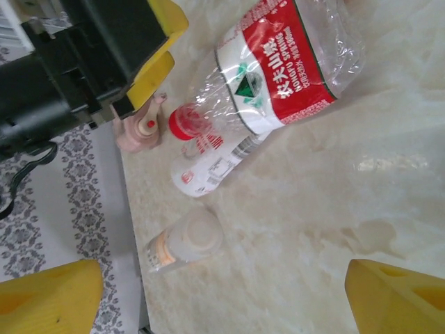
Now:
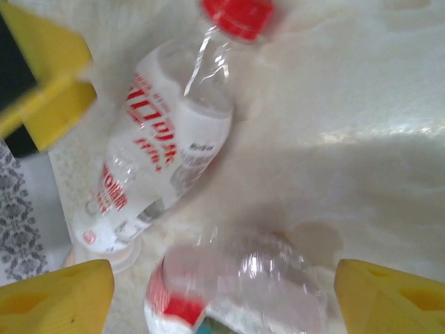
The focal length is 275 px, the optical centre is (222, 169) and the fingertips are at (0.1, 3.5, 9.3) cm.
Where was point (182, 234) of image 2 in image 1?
[260, 235]
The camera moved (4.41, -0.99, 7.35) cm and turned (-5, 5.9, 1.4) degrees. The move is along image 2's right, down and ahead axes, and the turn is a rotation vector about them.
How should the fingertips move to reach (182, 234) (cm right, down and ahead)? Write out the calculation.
Same point in image 1: (260, 235)
Lens distortion: small
Without the rotation = (260, 235) rotated by (5, -5.9, -1.4) degrees = (232, 209)
Disparity in x = 232 - 182 = 50 px
Pixels from centre = 232 - 222 = 10 px
Depth = (focal length * move right - pixels from centre * move ahead) / disparity = (275 * 4.41 - 10 * 7.35) / 50 = (1212.75 - 73.5) / 50 = 1139.25 / 50 = 22.8 cm
Right of the camera = (x - centre x) * depth / focal length = (182 - 222) * 22.8 / 275 = -3.3 cm
Down from the camera = (y - centre y) * depth / focal length = (234 - 169) * 22.8 / 275 = 5.4 cm
From the fingertips = (right, down, depth) - fingertips = (-3.3, 5.4, 22.8) - (0.1, 3.5, 9.3) = (-3.4, 1.9, 13.5) cm
Would closing now pinch that exact spot? no
